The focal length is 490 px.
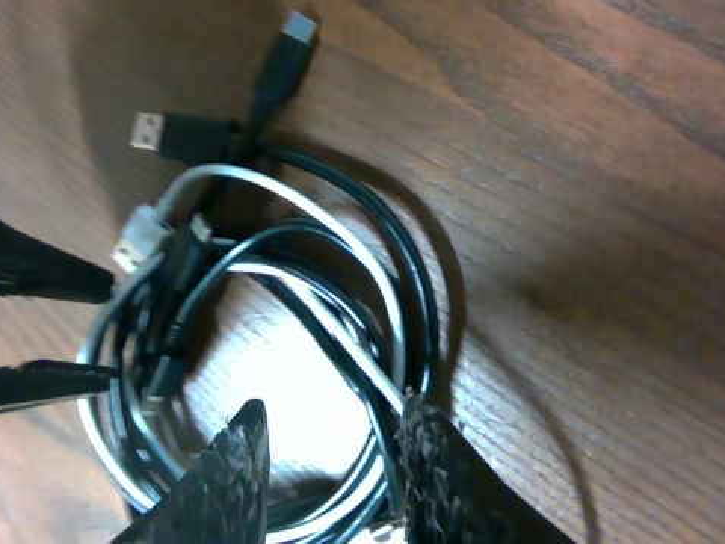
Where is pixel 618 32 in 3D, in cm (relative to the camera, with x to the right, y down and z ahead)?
(5.7, -5.4, 11.4)

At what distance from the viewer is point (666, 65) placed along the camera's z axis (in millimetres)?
111

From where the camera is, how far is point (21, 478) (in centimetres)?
20.9

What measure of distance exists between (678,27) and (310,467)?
148mm

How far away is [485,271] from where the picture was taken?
0.422 feet

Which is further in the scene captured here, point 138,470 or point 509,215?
point 138,470

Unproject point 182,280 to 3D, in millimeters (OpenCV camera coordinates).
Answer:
(-56, 3, 147)

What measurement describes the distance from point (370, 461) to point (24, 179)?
0.587 feet

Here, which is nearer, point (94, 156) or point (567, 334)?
point (567, 334)

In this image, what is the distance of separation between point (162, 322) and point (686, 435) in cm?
14.4

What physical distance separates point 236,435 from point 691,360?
3.95 inches

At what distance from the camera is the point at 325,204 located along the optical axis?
0.143 m

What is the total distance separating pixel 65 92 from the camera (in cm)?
17.9

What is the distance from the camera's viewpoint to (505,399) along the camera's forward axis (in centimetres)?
12.9

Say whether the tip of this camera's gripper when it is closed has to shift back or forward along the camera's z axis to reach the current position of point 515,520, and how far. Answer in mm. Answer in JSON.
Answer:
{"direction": "back", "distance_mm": 39}

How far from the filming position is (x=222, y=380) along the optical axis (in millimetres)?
162

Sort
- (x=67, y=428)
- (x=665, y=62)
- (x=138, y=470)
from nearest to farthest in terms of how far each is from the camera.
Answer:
(x=665, y=62) < (x=138, y=470) < (x=67, y=428)

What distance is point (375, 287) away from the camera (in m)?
0.138

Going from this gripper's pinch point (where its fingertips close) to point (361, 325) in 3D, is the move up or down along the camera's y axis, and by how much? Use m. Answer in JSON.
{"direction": "up", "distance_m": 0.020}

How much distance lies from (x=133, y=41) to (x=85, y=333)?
4.39 inches

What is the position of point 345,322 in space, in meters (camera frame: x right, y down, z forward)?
(-0.005, 0.014, 0.136)

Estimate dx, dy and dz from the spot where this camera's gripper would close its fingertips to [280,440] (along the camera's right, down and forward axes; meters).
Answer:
(-0.019, 0.020, 0.061)

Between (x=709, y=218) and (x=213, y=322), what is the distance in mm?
137

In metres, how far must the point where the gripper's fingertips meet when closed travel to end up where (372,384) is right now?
0.037

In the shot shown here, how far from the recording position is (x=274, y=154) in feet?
0.472

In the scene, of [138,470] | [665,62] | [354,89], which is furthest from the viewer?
[138,470]
